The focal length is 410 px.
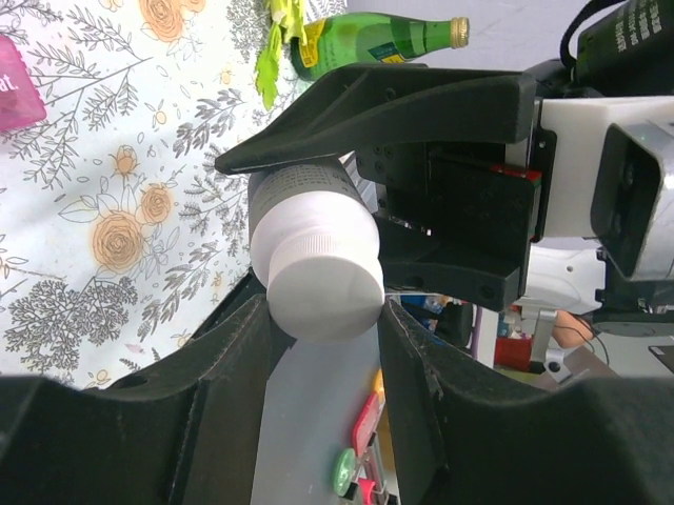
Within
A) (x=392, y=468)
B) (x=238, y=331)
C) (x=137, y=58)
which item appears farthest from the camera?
(x=392, y=468)

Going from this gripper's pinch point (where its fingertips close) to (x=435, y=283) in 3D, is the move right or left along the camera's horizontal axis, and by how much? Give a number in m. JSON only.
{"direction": "right", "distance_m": 0.051}

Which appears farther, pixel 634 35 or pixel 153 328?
pixel 153 328

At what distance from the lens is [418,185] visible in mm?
200

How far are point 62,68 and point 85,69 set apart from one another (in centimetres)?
1.5

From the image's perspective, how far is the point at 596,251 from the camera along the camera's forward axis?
1.486ft

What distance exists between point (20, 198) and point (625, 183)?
0.910 ft

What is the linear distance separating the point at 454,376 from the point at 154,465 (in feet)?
0.173

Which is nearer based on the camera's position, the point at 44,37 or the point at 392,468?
the point at 44,37

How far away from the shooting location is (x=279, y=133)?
181 millimetres

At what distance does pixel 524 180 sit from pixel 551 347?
2.858 ft

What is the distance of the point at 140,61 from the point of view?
11.16 inches

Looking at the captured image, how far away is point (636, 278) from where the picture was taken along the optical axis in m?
0.127

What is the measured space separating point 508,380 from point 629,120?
11.3cm

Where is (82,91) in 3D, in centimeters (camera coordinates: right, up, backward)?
(-15.0, 10.1, -24.8)

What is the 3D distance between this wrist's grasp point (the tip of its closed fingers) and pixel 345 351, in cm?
56.1

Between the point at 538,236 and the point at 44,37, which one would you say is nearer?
the point at 538,236

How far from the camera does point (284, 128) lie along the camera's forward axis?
18.4 cm

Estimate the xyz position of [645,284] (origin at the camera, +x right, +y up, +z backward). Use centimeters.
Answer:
(10.6, -0.9, -13.7)

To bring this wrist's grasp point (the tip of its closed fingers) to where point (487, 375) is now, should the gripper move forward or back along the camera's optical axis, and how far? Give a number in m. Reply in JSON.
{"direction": "back", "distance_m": 0.070}

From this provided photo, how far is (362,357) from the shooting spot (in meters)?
0.776

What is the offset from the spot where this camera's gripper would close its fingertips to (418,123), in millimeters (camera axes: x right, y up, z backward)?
(35, 67, -4)

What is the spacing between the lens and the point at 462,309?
2016 millimetres

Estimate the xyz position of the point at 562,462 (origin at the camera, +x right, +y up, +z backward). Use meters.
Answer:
(0.022, -0.020, -0.039)

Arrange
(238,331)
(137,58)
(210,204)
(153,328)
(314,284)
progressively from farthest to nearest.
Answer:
(210,204)
(153,328)
(137,58)
(314,284)
(238,331)

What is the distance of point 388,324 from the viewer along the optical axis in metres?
0.124

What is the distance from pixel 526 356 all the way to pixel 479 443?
3297 mm
